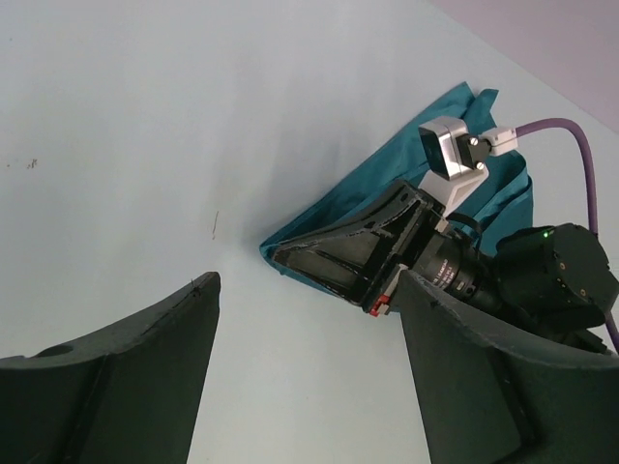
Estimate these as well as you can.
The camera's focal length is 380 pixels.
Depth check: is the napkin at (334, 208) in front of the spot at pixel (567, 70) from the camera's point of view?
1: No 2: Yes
2: Yes
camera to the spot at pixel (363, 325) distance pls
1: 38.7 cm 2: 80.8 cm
1: 38.7 cm
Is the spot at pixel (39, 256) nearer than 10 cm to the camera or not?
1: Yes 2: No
2: No
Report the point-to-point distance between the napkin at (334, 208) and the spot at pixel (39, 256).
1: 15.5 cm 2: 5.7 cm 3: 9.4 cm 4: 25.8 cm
4: 25.8 cm
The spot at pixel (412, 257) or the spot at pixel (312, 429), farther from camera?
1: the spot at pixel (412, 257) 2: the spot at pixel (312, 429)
2: the spot at pixel (312, 429)
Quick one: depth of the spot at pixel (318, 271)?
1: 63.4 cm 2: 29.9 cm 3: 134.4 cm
2: 29.9 cm
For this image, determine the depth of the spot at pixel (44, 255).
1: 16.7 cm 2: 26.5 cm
2: 26.5 cm
